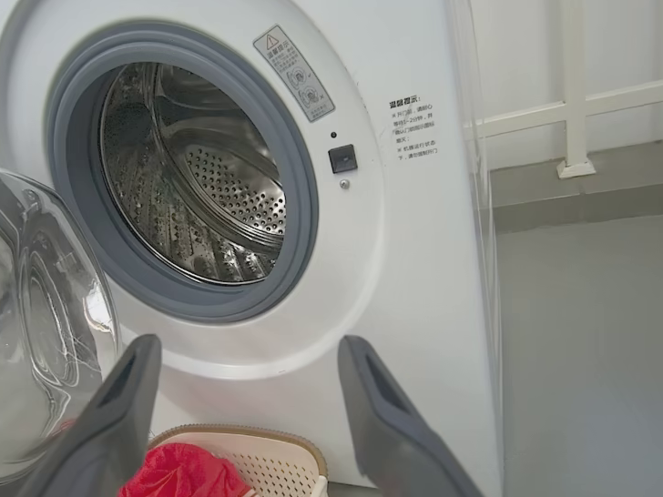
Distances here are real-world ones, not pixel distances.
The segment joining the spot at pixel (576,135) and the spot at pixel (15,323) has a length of 1.078 m.
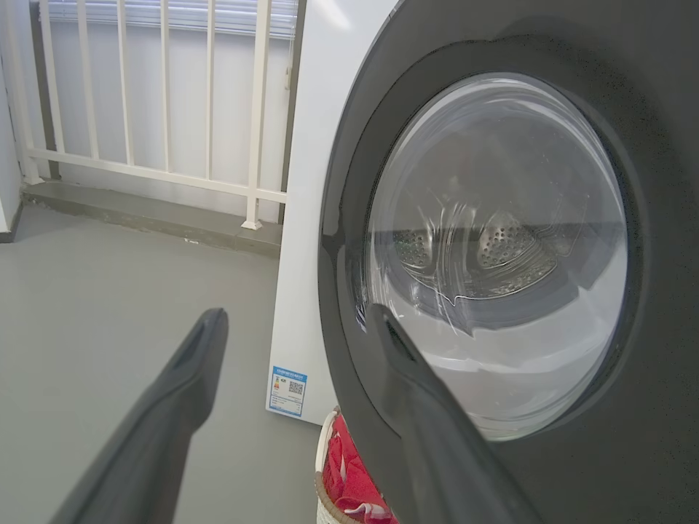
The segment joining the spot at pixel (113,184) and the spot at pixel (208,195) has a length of 0.435 m.
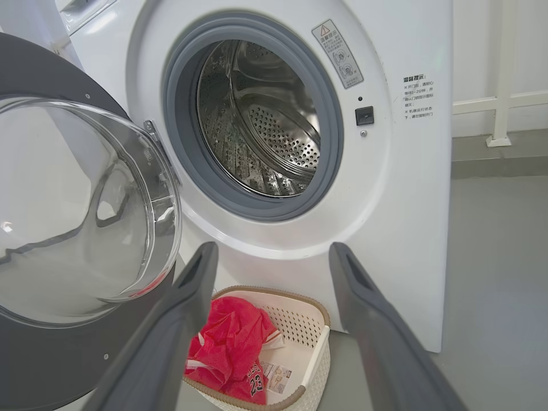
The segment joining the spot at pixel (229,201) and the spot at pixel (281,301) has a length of 0.228 m.
